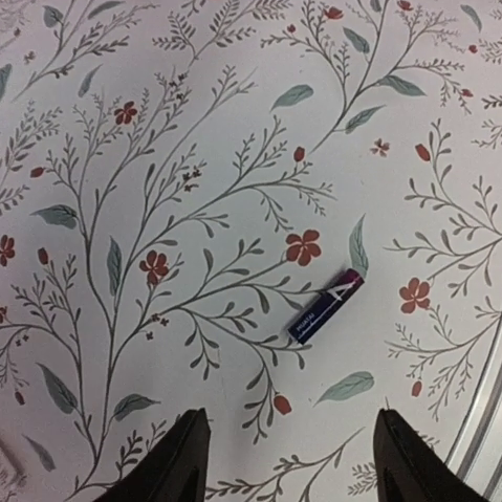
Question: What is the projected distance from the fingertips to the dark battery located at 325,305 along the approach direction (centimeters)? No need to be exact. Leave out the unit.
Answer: 7

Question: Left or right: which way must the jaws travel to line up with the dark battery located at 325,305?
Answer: right

